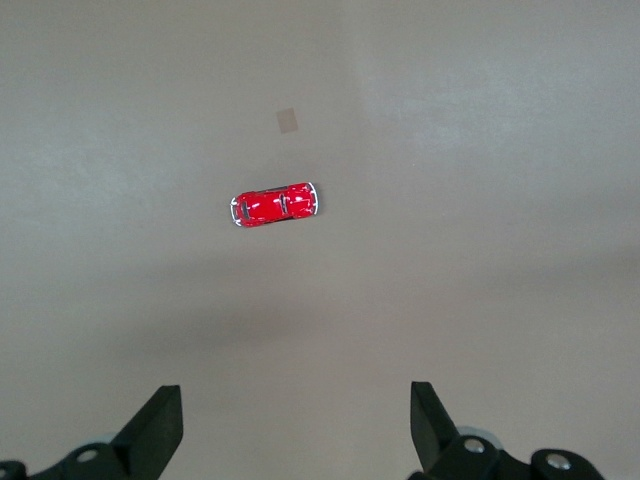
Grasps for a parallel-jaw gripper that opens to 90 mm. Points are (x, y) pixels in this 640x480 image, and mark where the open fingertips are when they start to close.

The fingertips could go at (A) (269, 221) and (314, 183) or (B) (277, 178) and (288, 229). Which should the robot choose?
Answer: B

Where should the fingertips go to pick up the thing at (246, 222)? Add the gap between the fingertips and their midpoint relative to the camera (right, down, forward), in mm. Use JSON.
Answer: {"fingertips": [[272, 181], [280, 228]], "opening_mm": 64, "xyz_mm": [-63, -53, 523]}

